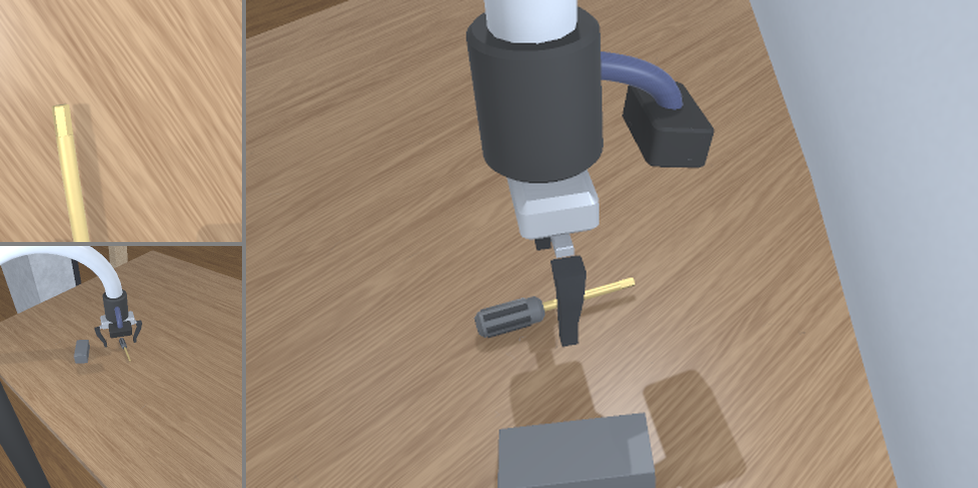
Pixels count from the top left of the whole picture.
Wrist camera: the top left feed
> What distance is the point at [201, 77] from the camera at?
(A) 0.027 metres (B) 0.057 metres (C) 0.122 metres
C
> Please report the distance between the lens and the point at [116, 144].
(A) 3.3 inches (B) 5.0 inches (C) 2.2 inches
B
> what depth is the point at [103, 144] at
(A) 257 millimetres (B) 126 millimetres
B
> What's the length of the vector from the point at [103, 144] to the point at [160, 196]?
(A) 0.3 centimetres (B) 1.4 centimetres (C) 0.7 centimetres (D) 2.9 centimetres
D
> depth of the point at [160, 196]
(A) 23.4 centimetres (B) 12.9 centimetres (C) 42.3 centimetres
B
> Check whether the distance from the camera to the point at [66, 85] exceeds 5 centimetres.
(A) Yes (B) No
A
